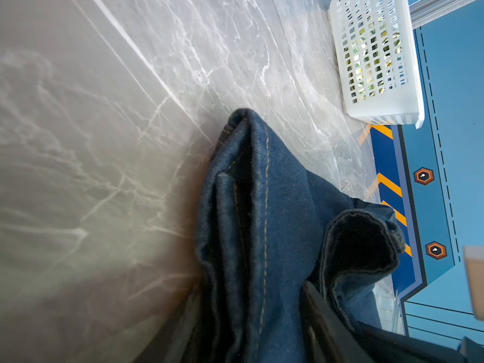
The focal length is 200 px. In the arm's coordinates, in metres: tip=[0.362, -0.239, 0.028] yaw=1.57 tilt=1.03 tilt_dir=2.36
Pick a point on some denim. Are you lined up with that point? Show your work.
Denim: at (324, 247)
Where the gripper would land, going straight down: (250, 295)
Error right in the picture ≈ 0.072 m
Error up in the picture ≈ 0.014 m
Picture right, in the arm's axes = (cos(yaw), sin(yaw)) = (cos(1.57), sin(1.57)) = (0.001, 1.000)
Picture up, in the arm's axes = (-sin(yaw), cos(yaw)) = (-1.000, 0.001)
Move = error right × picture right + error up × picture up = 0.072 × (0.001, 1.000) + 0.014 × (-1.000, 0.001) = (-0.014, 0.072) m
Goal = tip + move = (0.362, -0.239) + (-0.014, 0.072) = (0.348, -0.167) m
Distance to move = √((-0.014)² + 0.072²) = 0.073 m
Lined up (within 0.02 m)? 0.073 ≥ 0.02, so no
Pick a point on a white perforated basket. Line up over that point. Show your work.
White perforated basket: at (371, 24)
Where the gripper would land, going straight down: (250, 295)
Error right in the picture ≈ 0.241 m
Error up in the picture ≈ 0.305 m
Picture right, in the arm's axes = (cos(yaw), sin(yaw)) = (cos(1.57), sin(1.57)) = (0.001, 1.000)
Picture up, in the arm's axes = (-sin(yaw), cos(yaw)) = (-1.000, 0.001)
Move = error right × picture right + error up × picture up = 0.241 × (0.001, 1.000) + 0.305 × (-1.000, 0.001) = (-0.305, 0.241) m
Goal = tip + move = (0.362, -0.239) + (-0.305, 0.241) = (0.057, 0.002) m
Distance to move = √((-0.305)² + 0.241²) = 0.389 m
Already lined up (within 0.02 m)? 0.389 ≥ 0.02, so no
